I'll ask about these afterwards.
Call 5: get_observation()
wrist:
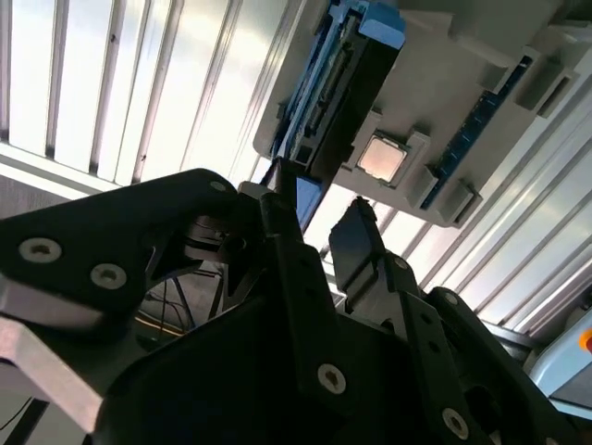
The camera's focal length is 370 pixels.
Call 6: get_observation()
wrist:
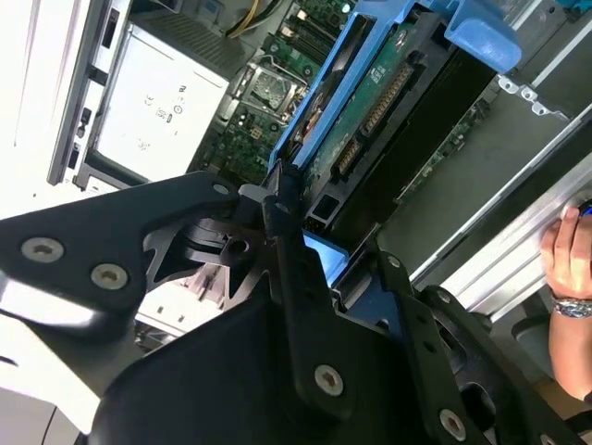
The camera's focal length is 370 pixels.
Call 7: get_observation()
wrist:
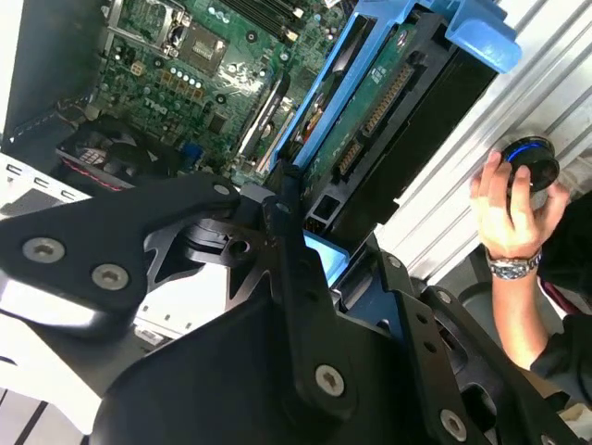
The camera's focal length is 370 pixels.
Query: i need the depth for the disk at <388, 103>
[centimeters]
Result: 11.2
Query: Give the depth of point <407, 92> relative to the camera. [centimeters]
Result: 10.8
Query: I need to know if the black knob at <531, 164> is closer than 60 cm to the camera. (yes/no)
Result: Yes
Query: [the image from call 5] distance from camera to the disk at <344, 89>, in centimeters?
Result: 15.2
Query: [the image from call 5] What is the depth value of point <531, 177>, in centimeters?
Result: 33.7
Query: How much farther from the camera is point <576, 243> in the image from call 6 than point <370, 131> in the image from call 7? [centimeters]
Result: 34.0
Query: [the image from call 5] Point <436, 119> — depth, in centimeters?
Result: 30.2
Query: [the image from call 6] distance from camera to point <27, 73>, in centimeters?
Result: 43.7
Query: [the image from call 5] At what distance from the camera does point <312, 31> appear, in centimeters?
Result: 26.9
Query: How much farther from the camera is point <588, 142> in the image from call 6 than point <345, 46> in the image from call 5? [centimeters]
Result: 12.6
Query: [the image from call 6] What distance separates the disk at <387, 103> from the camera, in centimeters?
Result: 11.2
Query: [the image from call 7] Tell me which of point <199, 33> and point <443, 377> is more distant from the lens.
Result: point <199, 33>
